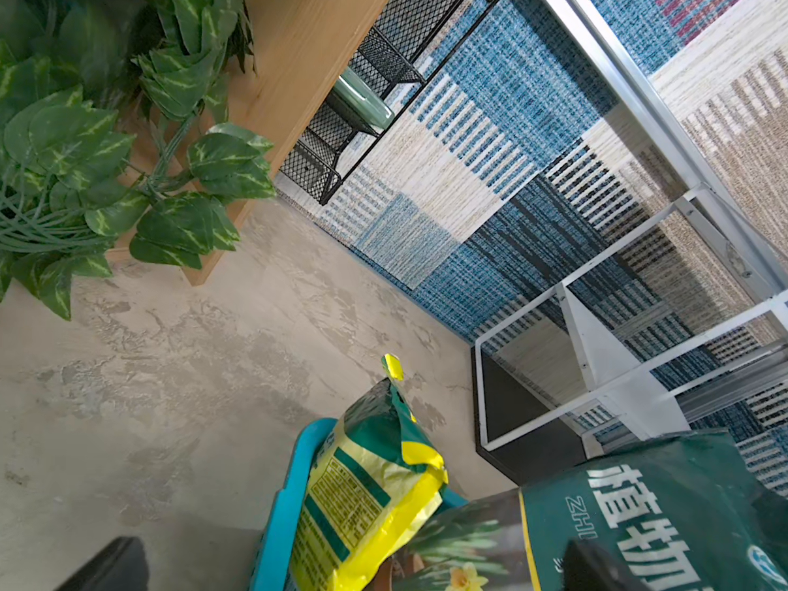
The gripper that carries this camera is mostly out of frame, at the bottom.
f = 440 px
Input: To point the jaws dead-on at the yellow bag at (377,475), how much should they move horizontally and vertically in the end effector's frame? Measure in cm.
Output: 0.9 cm to the right / 9.0 cm down.
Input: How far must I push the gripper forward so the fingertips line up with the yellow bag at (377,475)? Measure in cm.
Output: Around 10.8 cm.
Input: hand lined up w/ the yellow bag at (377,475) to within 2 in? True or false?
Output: False.
